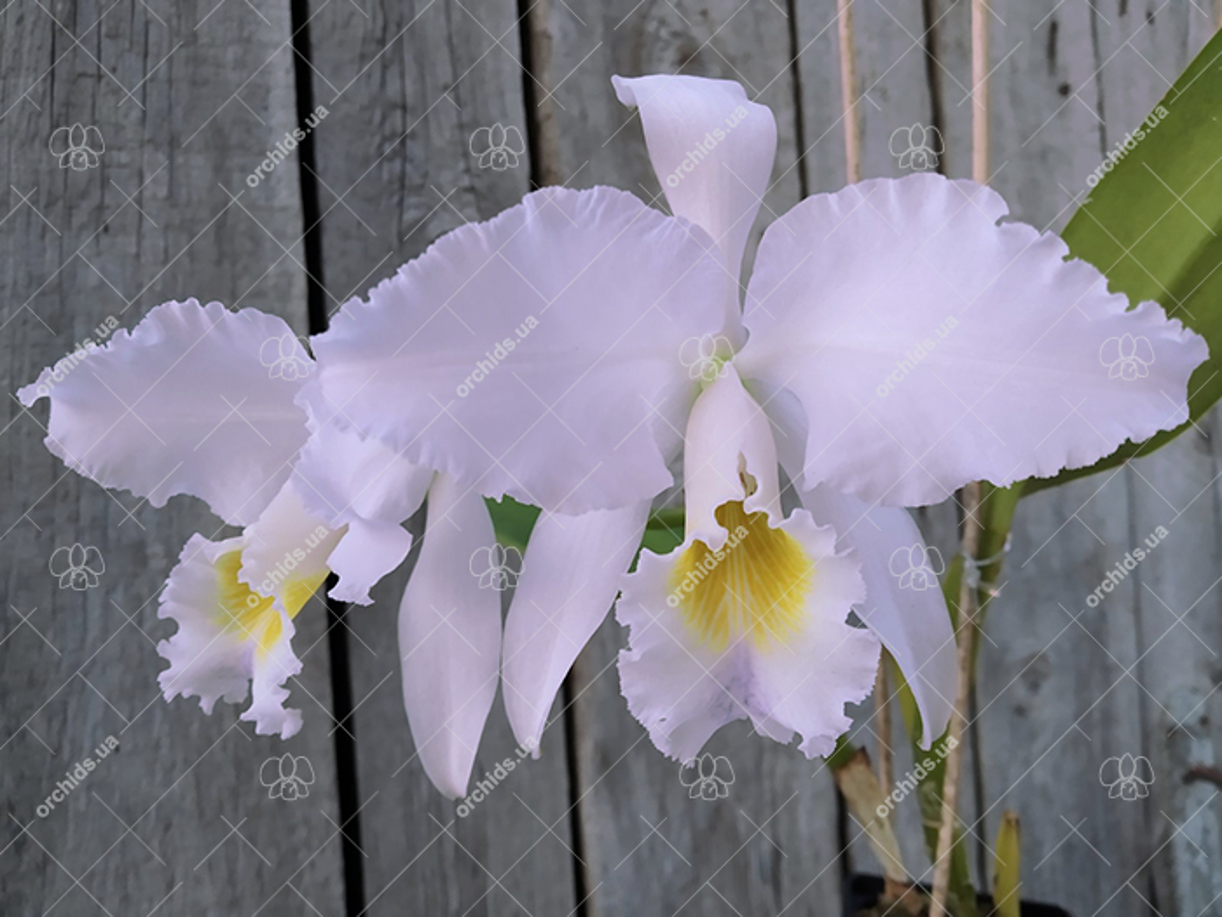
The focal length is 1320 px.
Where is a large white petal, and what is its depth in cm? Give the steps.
Pixel: (950, 343)
Endpoints: (748, 297), (1184, 399)
Apparent size = √((1184 − 748)² + (399 − 297)²) = 448 px
True size ≈ 7.4 cm
Depth = focal length × true size ÷ apparent size = 1320 × 7.4 ÷ 448 = 21.8 cm
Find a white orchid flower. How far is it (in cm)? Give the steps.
Pixel: (789, 385)
Endpoints: (356, 427), (1180, 392)
Apparent size = √((1180 − 356)² + (427 − 392)²) = 825 px
True size ≈ 14.0 cm
Depth = focal length × true size ÷ apparent size = 1320 × 14.0 ÷ 825 = 22.4 cm
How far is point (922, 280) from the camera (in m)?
0.218
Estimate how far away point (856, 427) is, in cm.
22.6
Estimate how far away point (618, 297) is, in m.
0.221
